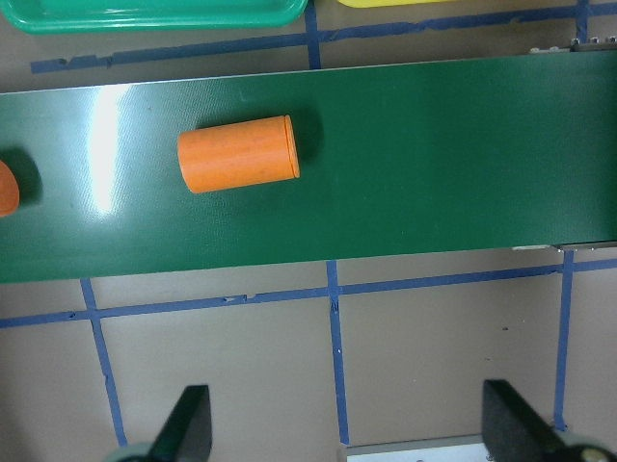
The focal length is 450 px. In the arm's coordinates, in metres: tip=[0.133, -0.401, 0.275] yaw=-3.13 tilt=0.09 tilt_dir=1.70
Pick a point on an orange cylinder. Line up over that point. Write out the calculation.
Orange cylinder: pixel (245, 153)
Where the gripper would land: (322, 251)
Offset right in the image ≈ -0.055 m
Offset up in the image ≈ 0.081 m
Image right, in the arm's axes = (cos(yaw), sin(yaw)) = (cos(-3.13), sin(-3.13)) = (-1.000, -0.012)
Image up, in the arm's axes = (-sin(yaw), cos(yaw)) = (0.012, -1.000)
Move = offset right × image right + offset up × image up = -0.055 × (-1.000, -0.012) + 0.081 × (0.012, -1.000) = (0.056, -0.080) m
Goal = tip + move = (0.133, -0.401) + (0.056, -0.080) = (0.189, -0.481) m
Distance to move = √(0.056² + (-0.080)²) = 0.098 m
Lined up before the move (within 0.02 m)? 0.098 ≥ 0.02, so no
